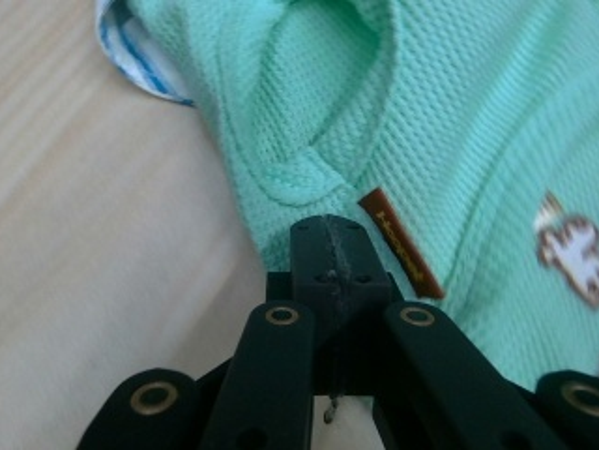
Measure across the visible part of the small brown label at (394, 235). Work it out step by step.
Physical size ≈ 2.9 cm
Edges: (369, 195), (436, 299)
Size in the image = √((436 − 369)² + (299 − 195)²) = 124 px
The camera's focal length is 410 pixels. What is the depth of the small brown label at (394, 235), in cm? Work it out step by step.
Distance = focal length × physical size / size in the image = 410 × 2.9 / 124 = 9.6 cm
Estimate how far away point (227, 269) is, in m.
0.116
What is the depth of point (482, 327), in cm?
10.9
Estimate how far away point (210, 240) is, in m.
0.118
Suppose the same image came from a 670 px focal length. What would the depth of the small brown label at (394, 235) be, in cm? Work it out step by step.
Distance = focal length × physical size / size in the image = 670 × 2.9 / 124 = 15.7 cm
